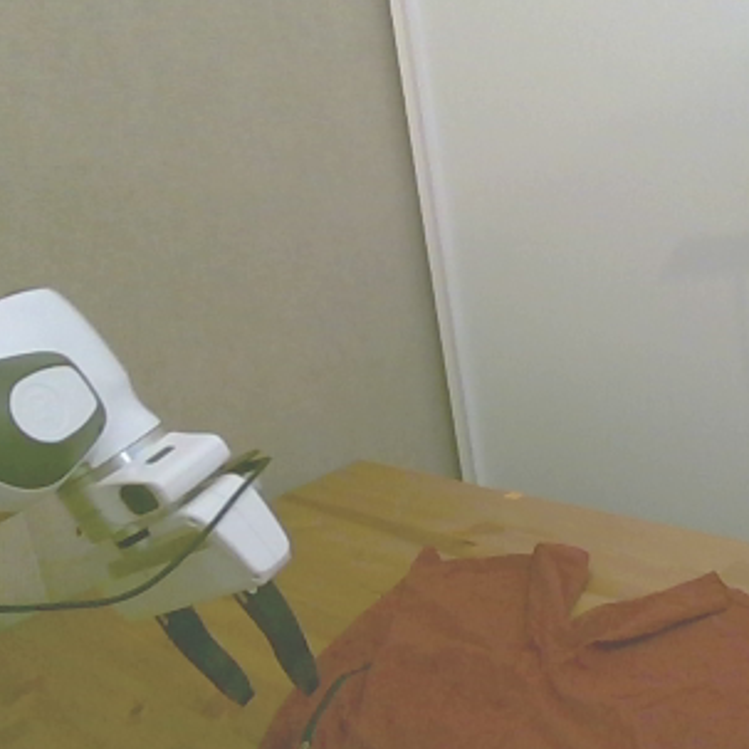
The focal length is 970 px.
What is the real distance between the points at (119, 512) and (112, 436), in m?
0.053
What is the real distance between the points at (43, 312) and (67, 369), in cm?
6.2
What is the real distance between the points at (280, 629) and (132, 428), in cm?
18.0
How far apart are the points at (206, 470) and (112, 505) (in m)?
0.069
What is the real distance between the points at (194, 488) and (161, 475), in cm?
2.4
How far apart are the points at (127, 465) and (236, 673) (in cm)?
20.9
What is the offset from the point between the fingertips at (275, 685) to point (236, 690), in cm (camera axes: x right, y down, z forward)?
-3.6, 1.0, 1.8
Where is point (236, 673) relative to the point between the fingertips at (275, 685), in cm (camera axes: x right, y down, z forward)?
-3.7, -0.2, 2.3
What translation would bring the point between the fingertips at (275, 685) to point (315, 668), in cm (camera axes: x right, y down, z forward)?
3.5, -2.1, -2.4
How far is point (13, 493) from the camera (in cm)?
58.5
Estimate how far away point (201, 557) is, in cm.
68.0
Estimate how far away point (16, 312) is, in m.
0.649
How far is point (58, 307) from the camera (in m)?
0.676
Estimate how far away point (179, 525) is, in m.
0.673
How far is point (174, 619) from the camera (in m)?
0.750
